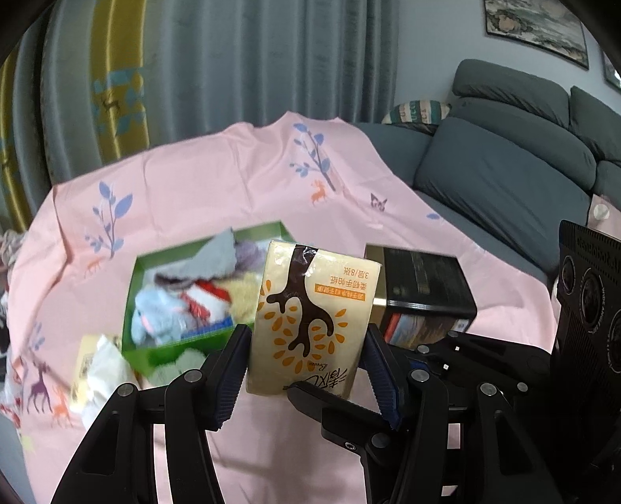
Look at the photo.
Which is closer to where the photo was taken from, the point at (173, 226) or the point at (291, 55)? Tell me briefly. The closer one is the point at (173, 226).
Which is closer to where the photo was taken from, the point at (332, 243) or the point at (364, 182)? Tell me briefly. The closer one is the point at (332, 243).
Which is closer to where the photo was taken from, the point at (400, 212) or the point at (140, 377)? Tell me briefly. The closer one is the point at (140, 377).
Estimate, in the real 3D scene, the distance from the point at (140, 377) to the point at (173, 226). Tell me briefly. Estimated: 379 mm.
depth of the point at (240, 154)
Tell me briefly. Its depth is about 584 mm.
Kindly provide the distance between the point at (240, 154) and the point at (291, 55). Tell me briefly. Around 688 mm, point to point.
